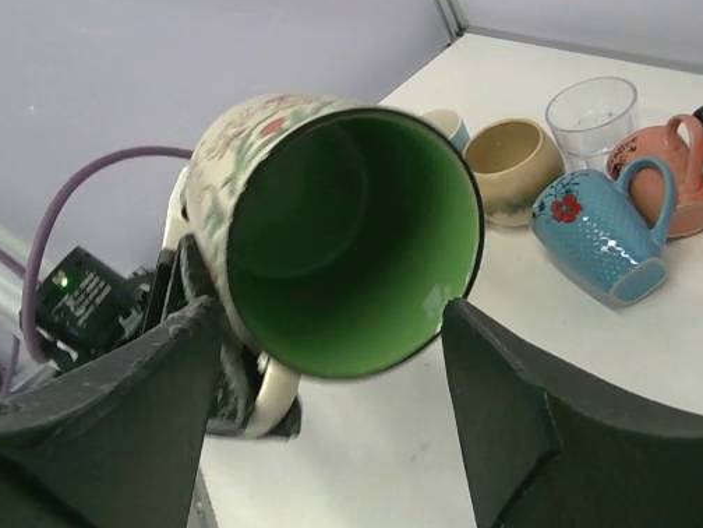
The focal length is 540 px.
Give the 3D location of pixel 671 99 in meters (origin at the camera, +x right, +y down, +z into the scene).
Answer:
(0.357, -0.183, 0.603)

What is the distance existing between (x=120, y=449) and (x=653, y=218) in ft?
1.602

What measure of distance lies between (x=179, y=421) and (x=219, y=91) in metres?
0.850

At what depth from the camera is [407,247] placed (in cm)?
24.0

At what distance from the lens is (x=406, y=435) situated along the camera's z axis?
1.615 feet

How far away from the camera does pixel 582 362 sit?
45.8 centimetres

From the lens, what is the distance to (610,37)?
0.721 metres

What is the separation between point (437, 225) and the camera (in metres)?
0.223

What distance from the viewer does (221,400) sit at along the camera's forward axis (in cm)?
22.1

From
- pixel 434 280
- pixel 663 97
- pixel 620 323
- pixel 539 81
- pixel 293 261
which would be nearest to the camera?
pixel 434 280

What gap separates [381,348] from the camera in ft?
0.712

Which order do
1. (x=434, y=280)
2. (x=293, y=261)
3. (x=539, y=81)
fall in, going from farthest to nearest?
(x=539, y=81)
(x=293, y=261)
(x=434, y=280)

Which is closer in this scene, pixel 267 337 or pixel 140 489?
pixel 140 489

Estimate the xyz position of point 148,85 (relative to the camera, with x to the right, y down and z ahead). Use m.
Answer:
(-0.317, -0.277, 0.825)

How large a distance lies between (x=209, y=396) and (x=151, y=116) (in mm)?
811

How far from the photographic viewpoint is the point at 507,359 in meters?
0.099

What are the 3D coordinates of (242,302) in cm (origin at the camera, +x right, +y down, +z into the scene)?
(-4.0, 1.4, 19.9)

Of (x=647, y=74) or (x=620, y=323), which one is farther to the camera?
(x=647, y=74)

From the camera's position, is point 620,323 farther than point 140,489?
Yes

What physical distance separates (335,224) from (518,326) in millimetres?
294

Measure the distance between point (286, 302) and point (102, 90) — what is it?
709 millimetres

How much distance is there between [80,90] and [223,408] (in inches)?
29.13

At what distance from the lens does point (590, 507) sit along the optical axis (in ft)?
0.220
